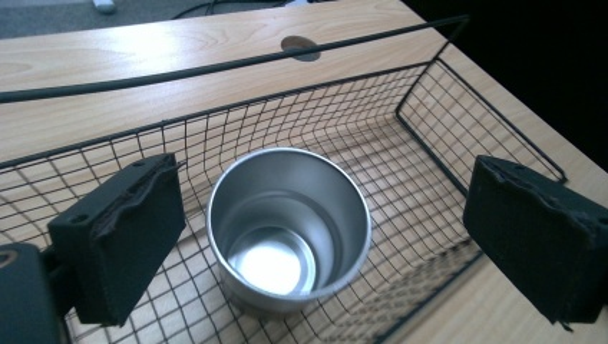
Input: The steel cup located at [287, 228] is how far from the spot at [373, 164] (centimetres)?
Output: about 12.2 centimetres
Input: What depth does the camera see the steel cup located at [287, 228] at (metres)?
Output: about 0.210 metres
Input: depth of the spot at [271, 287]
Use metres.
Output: about 0.196 metres
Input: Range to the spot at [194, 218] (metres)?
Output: about 0.223 metres
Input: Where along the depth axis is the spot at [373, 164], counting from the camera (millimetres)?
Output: about 294 millimetres
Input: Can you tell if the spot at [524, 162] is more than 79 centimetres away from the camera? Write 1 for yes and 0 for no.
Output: 0
